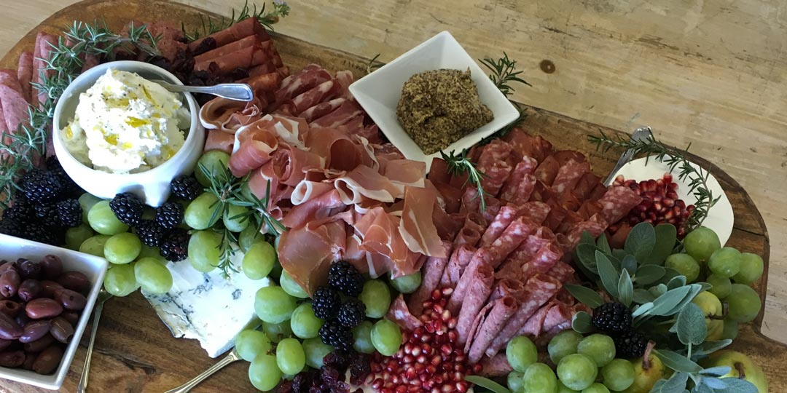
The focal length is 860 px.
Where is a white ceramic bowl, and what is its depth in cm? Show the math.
Pixel: (420, 61)
Edge pixels: (350, 89), (513, 105)
Span in the image = √((513 − 350)² + (105 − 89)²) = 164 px
True span ≈ 11.7 cm
Depth = focal length × true span ÷ span in the image = 860 × 11.7 ÷ 164 = 61.4 cm
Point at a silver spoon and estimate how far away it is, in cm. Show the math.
Pixel: (215, 89)
Edge pixels: (154, 81), (253, 94)
Span in the image = √((253 − 154)² + (94 − 81)²) = 100 px
True span ≈ 6.4 cm
Depth = focal length × true span ÷ span in the image = 860 × 6.4 ÷ 100 = 55.0 cm
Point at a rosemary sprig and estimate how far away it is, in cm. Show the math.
Pixel: (672, 165)
Edge pixels: (599, 132), (717, 201)
Span in the image = √((717 − 599)² + (201 − 132)²) = 137 px
True span ≈ 9.8 cm
Depth = focal length × true span ÷ span in the image = 860 × 9.8 ÷ 137 = 61.5 cm
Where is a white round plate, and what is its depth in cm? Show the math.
Pixel: (715, 212)
Edge pixels: (633, 160), (733, 220)
Span in the image = √((733 − 633)² + (220 − 160)²) = 117 px
True span ≈ 8.3 cm
Depth = focal length × true span ÷ span in the image = 860 × 8.3 ÷ 117 = 61.0 cm
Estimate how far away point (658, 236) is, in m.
0.55
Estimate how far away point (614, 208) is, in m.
0.57
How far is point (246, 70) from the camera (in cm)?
59.5
